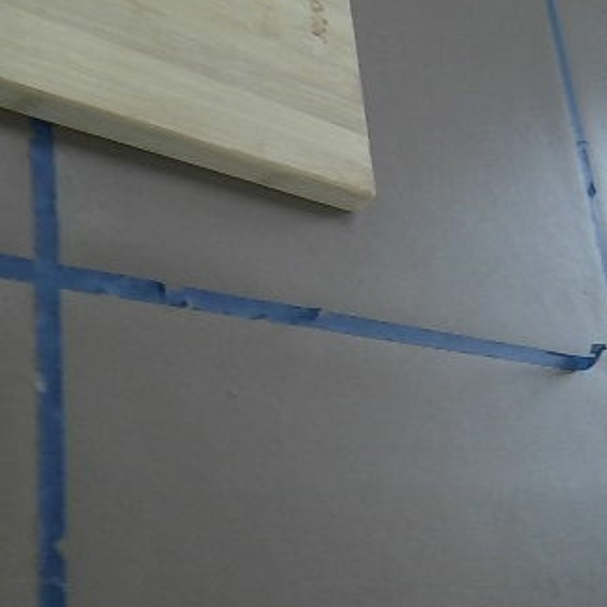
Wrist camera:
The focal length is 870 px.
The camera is 29.6 cm above the table.
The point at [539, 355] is 0.0 cm above the table.
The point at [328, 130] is 1.6 cm above the table.
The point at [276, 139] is 1.6 cm above the table.
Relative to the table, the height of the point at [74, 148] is 0.0 cm.
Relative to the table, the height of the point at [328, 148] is 1.6 cm.
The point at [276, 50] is 1.6 cm above the table.
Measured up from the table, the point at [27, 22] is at 1.6 cm.
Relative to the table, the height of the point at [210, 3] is 1.7 cm.
